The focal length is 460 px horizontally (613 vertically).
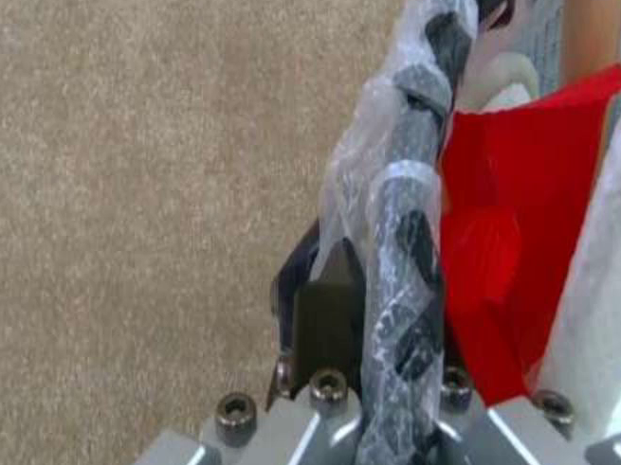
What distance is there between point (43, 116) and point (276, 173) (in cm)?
23.3

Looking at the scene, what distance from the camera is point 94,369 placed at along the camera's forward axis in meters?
0.40

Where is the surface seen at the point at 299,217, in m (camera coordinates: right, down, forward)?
(-0.012, -0.011, 0.482)

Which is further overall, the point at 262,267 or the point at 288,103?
the point at 288,103

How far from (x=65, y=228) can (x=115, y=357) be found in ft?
0.34

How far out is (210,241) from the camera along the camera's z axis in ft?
1.50

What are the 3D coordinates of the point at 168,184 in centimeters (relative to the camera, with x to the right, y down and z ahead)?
(-14.2, -3.6, 46.7)

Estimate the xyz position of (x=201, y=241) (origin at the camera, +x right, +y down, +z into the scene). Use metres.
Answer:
(-0.107, 0.008, 0.455)

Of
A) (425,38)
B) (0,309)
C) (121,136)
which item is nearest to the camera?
(425,38)

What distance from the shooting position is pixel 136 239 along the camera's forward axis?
442 millimetres

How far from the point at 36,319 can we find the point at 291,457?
0.40 metres

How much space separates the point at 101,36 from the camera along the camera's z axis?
50.6 centimetres

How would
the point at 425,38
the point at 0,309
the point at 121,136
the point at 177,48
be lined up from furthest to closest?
the point at 177,48, the point at 121,136, the point at 0,309, the point at 425,38

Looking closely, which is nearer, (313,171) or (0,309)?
(0,309)

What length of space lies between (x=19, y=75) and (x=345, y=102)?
13.38 inches

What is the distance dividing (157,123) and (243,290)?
0.528ft

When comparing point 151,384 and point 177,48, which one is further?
point 177,48

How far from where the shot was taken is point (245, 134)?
50.3 centimetres

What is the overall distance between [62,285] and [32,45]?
20.3 centimetres

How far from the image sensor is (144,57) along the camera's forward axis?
0.51 m

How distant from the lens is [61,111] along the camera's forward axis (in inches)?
18.46

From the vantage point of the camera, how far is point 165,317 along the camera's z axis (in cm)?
42.6

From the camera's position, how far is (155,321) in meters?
0.42
